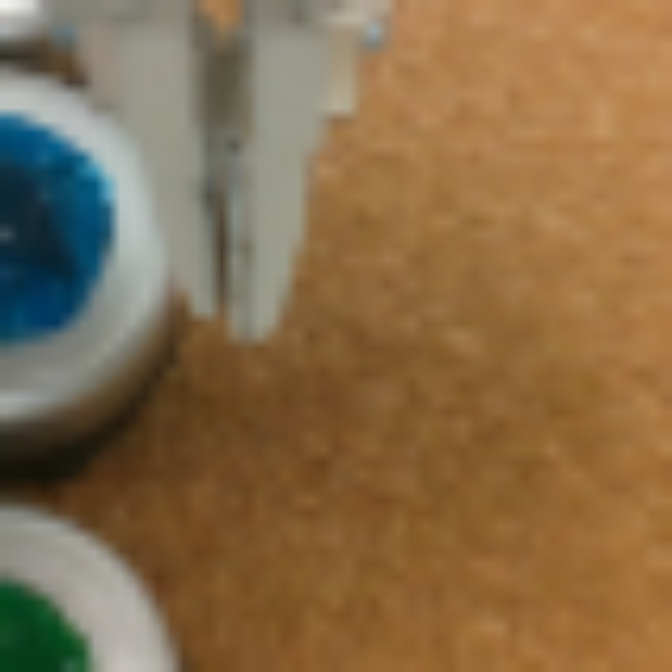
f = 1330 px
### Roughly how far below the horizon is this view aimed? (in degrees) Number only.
67

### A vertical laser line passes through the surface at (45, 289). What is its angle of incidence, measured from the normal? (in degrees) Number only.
32

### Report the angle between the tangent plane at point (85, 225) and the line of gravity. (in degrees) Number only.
65

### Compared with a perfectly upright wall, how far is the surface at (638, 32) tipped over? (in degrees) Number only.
90

